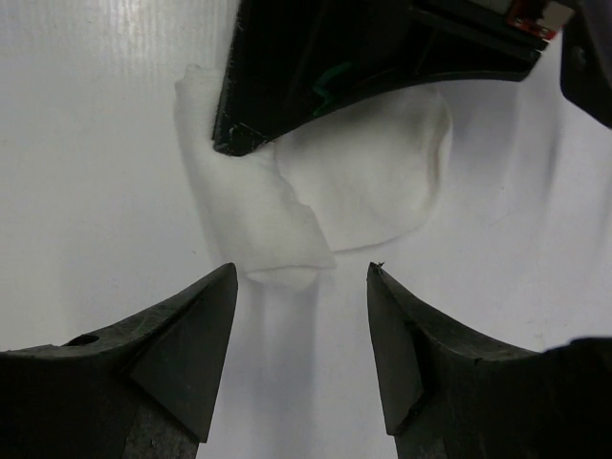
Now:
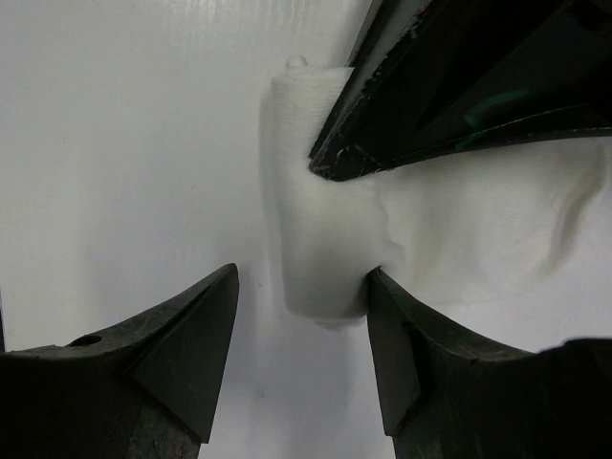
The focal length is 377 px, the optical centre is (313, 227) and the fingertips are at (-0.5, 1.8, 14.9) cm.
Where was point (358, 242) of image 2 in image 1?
[272, 205]
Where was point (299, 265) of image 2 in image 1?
[225, 228]
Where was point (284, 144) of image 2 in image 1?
[189, 131]
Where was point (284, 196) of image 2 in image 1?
[198, 172]
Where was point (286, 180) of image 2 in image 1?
[196, 159]
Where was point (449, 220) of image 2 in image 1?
[342, 174]
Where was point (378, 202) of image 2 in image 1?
[277, 169]
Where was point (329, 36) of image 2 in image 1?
[214, 47]
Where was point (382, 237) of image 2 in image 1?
[291, 200]
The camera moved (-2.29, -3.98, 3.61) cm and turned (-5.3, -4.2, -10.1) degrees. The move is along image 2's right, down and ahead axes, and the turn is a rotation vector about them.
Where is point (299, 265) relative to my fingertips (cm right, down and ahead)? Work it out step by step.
In image 1: (225, 228)
Lens distortion: small
Without the rotation = (225, 228) rotated by (5.3, 4.2, 10.1) degrees = (257, 180)
Shift in y = 180 - 265 = -85 px
Pixels from centre = 180 - 227 = -47 px
Depth = (focal length · move down - pixels from centre · move ahead) / shift = (377 · (-3.98) - (-47) · 3.61) / (-85) = (-1500.46 - (-169.67)) / (-85) = -1330.79 / (-85) = 15.7 cm
Right of the camera = (x - centre x) · depth / focal length = (299 - 313) · 15.7 / 377 = -0.6 cm
Down from the camera = (y - centre y) · depth / focal length = (265 - 227) · 15.7 / 377 = 1.6 cm
From the fingertips = (right, down, depth) - fingertips = (-0.6, 1.6, 15.7) - (-0.5, 1.8, 14.9) = (-0.1, -0.2, 0.8) cm
Between the fingers? maybe
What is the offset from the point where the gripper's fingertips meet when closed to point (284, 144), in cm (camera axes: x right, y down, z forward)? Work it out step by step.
In image 1: (189, 131)
Lens distortion: small
Without the rotation = (189, 131) rotated by (5.3, 4.2, 10.1) degrees = (237, 77)
Shift in y = 77 - 144 = -67 px
Pixels from centre = 77 - 227 = -150 px
Depth = (focal length · move down - pixels from centre · move ahead) / shift = (377 · (-3.98) - (-150) · 3.61) / (-67) = (-1500.46 - (-541.5)) / (-67) = -958.96 / (-67) = 14.3 cm
Right of the camera = (x - centre x) · depth / focal length = (284 - 313) · 14.3 / 377 = -1.1 cm
Down from the camera = (y - centre y) · depth / focal length = (144 - 227) · 14.3 / 377 = -3.1 cm
From the fingertips = (right, down, depth) - fingertips = (-1.1, -3.1, 14.3) - (-0.5, 1.8, 14.9) = (-0.6, -4.9, -0.6) cm
Between the fingers? no
